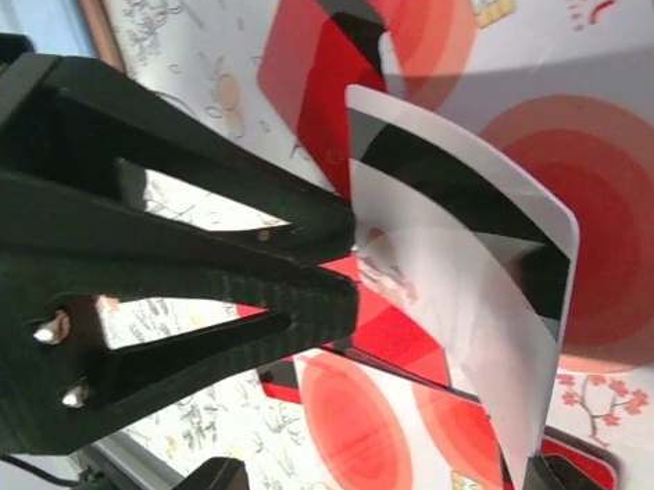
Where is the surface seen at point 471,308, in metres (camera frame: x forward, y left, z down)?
(0.126, -0.031, 0.014)

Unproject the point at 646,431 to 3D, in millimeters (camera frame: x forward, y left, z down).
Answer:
(107, -61, 35)

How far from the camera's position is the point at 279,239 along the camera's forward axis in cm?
16.3

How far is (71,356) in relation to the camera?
130mm

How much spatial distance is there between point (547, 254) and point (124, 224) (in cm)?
7.9

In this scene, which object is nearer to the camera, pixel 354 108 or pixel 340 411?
pixel 354 108

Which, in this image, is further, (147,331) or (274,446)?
(147,331)

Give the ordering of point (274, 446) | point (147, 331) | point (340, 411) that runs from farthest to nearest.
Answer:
1. point (147, 331)
2. point (274, 446)
3. point (340, 411)

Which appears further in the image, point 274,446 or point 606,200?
point 274,446

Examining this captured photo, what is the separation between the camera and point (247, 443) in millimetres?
271

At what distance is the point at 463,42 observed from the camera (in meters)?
0.118

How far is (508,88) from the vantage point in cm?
11.2

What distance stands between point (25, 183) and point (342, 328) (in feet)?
0.230

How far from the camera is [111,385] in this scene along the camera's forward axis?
0.460 feet

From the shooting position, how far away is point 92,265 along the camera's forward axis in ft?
0.365

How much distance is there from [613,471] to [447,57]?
9.1 centimetres

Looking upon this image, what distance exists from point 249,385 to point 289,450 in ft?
0.105

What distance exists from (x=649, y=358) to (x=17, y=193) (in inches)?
4.69

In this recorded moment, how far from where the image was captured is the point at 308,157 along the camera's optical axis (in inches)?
6.73

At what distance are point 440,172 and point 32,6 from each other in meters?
0.245

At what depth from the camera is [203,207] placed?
0.773ft

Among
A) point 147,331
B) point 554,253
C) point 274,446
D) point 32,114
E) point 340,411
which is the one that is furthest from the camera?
point 147,331

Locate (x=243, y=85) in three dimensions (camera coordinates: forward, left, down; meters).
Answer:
(0.188, 0.025, -0.049)
